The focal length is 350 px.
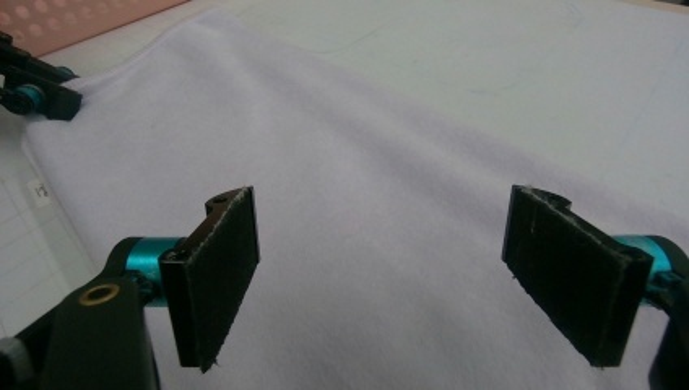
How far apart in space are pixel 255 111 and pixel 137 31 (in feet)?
0.68

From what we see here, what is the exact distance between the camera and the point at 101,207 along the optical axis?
0.654ft

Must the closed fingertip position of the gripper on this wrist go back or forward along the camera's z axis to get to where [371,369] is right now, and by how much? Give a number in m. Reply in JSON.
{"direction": "forward", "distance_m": 0.022}

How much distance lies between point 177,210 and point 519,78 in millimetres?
239

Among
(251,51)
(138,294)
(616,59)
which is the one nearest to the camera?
(138,294)

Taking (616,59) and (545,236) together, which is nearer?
(545,236)

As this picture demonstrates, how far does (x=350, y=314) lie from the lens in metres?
0.15

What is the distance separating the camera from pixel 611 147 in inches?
7.79

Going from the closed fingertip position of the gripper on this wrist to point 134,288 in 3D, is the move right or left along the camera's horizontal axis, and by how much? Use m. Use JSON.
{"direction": "left", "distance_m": 0.046}

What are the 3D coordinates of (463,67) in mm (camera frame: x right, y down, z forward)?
(90, -96, 261)

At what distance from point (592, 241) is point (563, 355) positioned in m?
0.09

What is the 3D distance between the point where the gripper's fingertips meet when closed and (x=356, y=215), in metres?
0.07

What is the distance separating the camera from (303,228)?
17.9 centimetres

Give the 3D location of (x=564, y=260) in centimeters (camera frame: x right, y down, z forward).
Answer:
(4.9, 1.4, 7.7)

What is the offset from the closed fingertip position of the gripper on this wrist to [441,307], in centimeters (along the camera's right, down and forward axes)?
(3.2, 3.9, 3.5)

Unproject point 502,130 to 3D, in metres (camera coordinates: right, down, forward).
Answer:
(0.097, -0.040, 0.213)

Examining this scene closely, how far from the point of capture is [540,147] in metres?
0.20

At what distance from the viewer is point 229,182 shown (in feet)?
0.67

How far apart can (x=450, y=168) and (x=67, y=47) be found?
1.239ft

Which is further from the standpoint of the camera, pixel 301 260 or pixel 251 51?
pixel 251 51

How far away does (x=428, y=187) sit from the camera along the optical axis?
19.0 centimetres

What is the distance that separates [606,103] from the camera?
22.2cm

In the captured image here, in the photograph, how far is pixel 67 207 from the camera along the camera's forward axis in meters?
0.20

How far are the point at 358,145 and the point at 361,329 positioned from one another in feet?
0.36

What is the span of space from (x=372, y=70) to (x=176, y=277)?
0.779 feet

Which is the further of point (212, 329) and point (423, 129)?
point (423, 129)

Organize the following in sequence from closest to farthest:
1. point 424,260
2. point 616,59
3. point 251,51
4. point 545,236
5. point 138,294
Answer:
point 138,294
point 545,236
point 424,260
point 616,59
point 251,51
